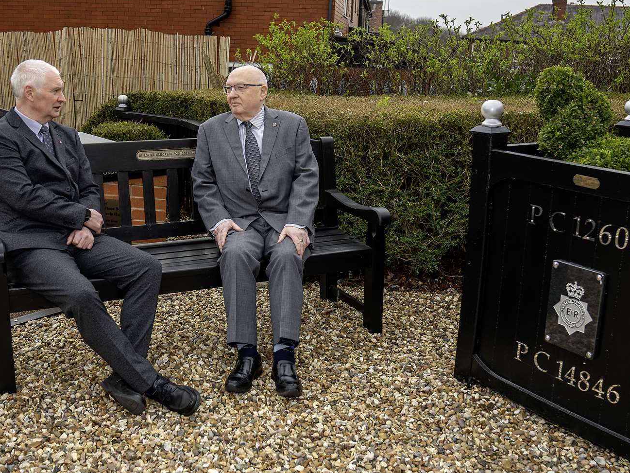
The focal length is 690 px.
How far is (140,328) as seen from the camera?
3.44 m

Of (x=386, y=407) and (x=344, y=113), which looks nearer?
(x=386, y=407)

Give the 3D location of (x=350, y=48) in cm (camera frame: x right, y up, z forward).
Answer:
(41, 215, 793)

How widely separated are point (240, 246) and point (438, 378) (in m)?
1.25

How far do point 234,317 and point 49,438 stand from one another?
990 millimetres

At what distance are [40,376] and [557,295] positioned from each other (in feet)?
8.44

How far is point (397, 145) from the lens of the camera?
4.75 meters

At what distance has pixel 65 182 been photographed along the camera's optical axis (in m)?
3.51

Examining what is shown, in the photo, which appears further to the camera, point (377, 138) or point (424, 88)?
point (424, 88)

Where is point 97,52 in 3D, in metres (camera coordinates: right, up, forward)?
(-3.22, 2.73, 10.45)

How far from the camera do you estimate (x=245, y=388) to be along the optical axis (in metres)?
3.42

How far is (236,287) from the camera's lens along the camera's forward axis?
3544 mm

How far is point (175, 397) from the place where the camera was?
10.6ft

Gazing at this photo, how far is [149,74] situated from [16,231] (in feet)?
24.4

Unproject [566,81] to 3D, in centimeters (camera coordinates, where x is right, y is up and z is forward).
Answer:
(118, 73, 320)

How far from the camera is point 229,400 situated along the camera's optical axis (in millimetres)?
3374

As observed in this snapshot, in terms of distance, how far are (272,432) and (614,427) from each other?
4.82ft

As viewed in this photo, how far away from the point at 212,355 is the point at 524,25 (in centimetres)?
538

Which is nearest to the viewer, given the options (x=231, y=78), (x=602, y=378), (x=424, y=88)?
(x=602, y=378)

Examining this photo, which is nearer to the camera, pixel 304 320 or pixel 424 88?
pixel 304 320

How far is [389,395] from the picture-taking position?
3.46 m

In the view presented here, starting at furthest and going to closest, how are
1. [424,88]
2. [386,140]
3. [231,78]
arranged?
[424,88]
[386,140]
[231,78]

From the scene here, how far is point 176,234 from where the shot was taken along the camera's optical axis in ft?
13.8
